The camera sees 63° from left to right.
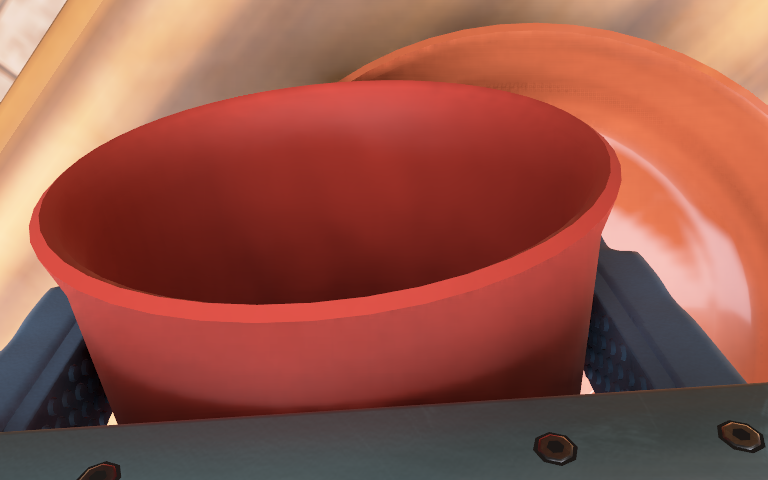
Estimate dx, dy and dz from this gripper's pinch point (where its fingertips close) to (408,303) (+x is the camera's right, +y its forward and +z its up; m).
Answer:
(0.012, -0.093, -0.006)

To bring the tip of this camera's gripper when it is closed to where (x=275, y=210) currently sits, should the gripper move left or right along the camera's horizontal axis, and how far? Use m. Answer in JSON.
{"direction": "left", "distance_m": 0.019}

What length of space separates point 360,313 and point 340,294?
108 mm

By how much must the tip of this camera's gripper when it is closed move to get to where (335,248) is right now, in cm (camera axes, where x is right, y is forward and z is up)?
(-0.4, 0.6, -0.1)

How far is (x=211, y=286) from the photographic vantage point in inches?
6.06

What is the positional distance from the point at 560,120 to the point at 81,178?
3.54 inches

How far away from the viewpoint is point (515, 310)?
80mm

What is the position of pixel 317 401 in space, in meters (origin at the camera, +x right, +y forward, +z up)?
(-0.008, 0.078, -0.020)

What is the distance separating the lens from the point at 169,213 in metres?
0.14

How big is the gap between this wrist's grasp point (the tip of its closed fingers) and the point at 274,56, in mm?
64

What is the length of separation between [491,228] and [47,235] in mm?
95

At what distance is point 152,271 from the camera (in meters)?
0.14

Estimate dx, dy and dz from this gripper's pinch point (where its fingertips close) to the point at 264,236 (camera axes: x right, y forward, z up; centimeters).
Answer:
(-2.2, -0.3, 0.2)

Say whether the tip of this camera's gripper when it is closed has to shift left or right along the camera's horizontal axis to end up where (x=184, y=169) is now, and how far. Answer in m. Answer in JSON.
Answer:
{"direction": "left", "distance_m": 0.036}

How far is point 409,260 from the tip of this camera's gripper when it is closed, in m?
0.02

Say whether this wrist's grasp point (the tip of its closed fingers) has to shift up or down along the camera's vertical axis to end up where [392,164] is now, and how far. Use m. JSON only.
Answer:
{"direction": "up", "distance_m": 0.020}

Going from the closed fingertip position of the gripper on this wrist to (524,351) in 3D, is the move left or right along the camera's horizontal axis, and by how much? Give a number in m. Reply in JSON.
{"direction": "right", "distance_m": 0.028}

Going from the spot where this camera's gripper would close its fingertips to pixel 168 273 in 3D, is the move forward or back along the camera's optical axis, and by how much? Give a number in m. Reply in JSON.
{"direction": "back", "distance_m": 0.023}

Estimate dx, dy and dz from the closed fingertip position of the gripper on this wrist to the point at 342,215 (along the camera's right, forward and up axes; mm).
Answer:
(-2, 2, 8)

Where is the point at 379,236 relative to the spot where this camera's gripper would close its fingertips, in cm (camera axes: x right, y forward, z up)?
(0.8, 0.5, 0.2)
